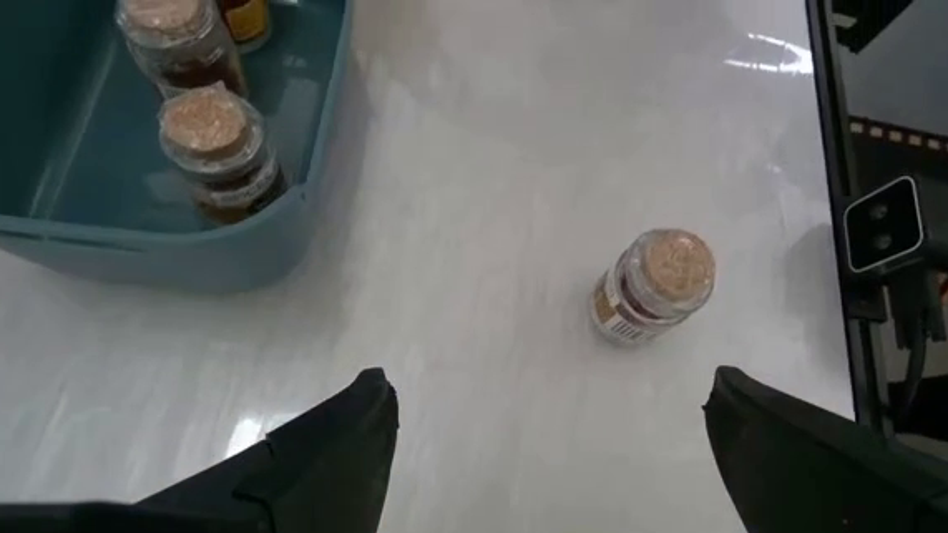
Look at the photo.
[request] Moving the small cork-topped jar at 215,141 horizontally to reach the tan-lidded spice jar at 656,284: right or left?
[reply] right
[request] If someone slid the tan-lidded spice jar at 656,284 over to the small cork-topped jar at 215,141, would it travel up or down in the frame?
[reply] up
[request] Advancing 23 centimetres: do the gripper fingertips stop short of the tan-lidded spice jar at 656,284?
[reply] No.
